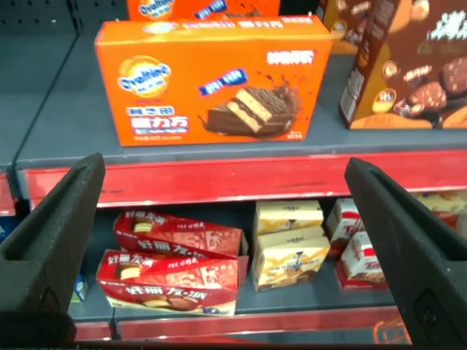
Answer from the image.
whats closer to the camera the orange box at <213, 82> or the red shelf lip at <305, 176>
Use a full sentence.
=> In this photo, of the orange box at <213, 82> and the red shelf lip at <305, 176>, the one closer to the camera is the orange box.
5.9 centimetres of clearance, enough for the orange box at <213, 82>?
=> No.
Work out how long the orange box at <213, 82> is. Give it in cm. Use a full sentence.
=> Judging from the image, the orange box at <213, 82> is about 16.9 centimetres long.
